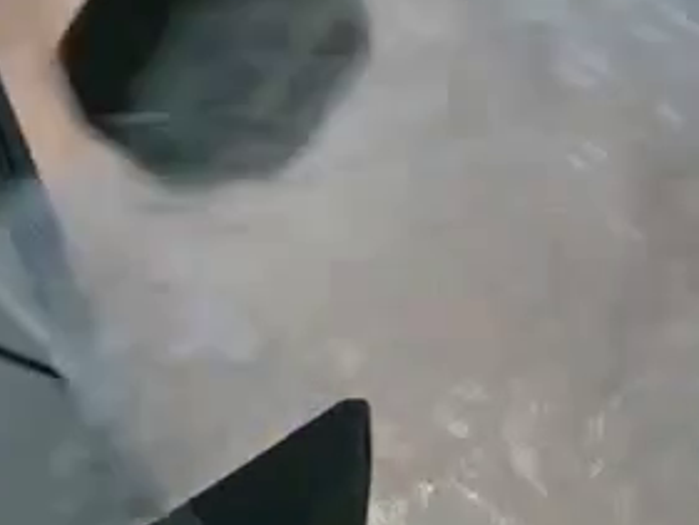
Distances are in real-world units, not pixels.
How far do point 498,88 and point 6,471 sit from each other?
0.538 ft

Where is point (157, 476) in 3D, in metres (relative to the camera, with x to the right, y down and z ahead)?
(-0.045, 0.052, 0.202)

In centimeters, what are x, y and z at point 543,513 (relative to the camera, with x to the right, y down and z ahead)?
(3.7, 4.9, 15.0)

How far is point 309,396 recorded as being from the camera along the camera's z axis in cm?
18.4

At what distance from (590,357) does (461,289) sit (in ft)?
0.105

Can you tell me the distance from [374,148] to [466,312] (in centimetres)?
4.7

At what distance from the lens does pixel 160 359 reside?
0.210 metres

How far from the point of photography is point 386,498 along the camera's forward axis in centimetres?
16.8

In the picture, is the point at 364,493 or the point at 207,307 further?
the point at 207,307

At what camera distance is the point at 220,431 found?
0.640 feet

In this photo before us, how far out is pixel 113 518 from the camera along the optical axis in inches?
8.12

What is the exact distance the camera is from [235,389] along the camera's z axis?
0.196 m

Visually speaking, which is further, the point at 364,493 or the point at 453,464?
the point at 453,464

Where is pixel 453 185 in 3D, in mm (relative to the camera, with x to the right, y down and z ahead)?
(24, -17, 178)

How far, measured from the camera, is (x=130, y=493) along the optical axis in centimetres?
20.5

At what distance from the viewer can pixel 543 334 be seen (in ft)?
0.523

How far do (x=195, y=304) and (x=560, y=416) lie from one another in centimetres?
9.7

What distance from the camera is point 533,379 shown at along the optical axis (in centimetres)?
15.8

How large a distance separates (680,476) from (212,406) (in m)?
0.110

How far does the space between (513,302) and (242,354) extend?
0.224ft
